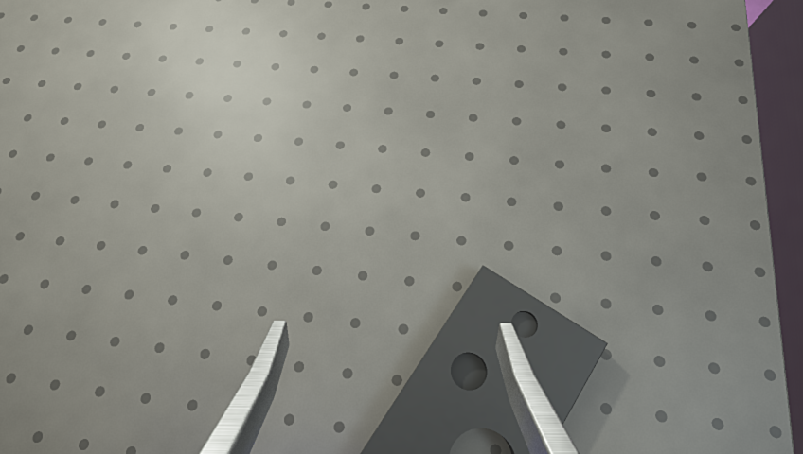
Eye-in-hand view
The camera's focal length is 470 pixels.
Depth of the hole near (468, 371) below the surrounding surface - 0.8 centimetres
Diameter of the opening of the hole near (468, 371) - 1.9 centimetres
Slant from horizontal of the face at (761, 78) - 90 degrees
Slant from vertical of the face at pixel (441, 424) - 90 degrees
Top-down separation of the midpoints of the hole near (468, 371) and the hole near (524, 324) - 3.9 centimetres
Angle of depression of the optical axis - 72 degrees
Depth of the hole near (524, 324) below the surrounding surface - 0.4 centimetres
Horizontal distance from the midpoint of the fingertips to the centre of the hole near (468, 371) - 3.2 centimetres
